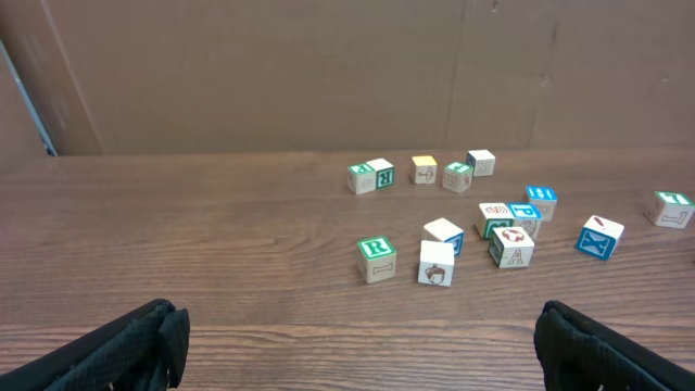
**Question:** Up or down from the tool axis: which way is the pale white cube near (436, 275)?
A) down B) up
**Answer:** A) down

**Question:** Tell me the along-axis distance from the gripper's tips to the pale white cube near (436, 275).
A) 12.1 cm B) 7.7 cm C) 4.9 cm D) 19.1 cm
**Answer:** D) 19.1 cm

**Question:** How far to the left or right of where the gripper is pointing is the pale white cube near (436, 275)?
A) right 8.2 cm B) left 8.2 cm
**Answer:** A) right 8.2 cm

